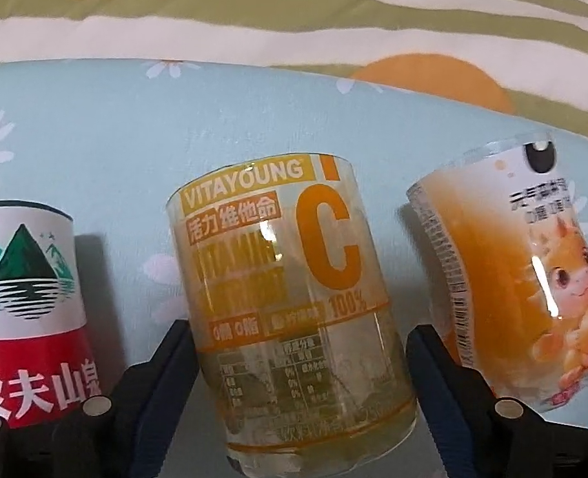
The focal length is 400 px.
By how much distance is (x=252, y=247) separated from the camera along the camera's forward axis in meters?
0.09

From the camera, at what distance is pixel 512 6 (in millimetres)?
374

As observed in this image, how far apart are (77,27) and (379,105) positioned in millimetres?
389

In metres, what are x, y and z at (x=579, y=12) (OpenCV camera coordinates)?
(0.405, -0.319, 0.387)

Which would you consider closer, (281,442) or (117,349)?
(281,442)

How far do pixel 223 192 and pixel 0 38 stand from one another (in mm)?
503

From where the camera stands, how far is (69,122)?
154 mm

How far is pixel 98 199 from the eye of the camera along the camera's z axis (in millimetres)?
149

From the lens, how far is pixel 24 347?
89 millimetres

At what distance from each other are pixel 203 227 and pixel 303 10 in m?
0.35

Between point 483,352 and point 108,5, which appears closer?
point 483,352

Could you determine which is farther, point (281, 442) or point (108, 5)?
point (108, 5)

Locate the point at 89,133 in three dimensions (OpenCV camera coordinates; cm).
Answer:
(-9.0, -4.5, 15.4)

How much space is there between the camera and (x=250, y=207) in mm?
92

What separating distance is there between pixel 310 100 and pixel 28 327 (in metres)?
0.14

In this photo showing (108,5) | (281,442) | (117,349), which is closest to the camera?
(281,442)

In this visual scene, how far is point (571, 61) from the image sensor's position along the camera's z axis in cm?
30.3

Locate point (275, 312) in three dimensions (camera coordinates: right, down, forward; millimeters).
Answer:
(-4, 16, 89)

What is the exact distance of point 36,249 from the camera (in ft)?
0.33

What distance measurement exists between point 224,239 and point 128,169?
84mm

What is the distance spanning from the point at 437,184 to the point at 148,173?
0.11 m

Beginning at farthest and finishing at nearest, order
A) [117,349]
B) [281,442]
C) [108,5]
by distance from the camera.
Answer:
[108,5] > [117,349] > [281,442]

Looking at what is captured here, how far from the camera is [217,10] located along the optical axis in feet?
1.16
